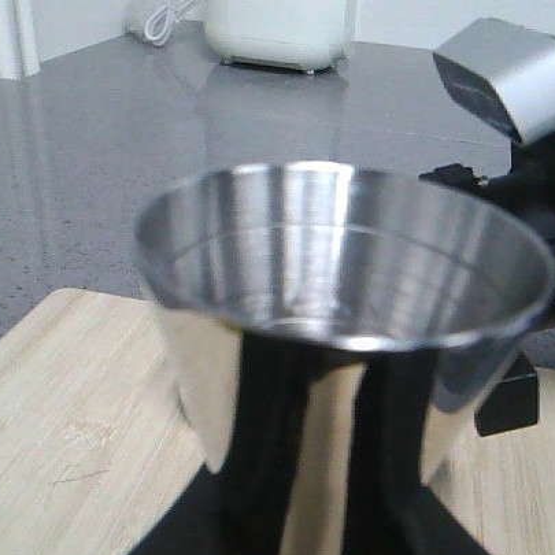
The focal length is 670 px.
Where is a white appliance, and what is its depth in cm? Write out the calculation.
Location: (281, 28)
Endpoints: (204, 37), (348, 37)
Size in pixels = 348 − 204 = 144 px
Real size ≈ 20.0 cm
Distance = focal length × real size / size in pixels = 670 × 20.0 / 144 = 93.1 cm
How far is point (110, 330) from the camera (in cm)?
32.8
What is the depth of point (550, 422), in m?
0.30
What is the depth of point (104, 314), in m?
0.34
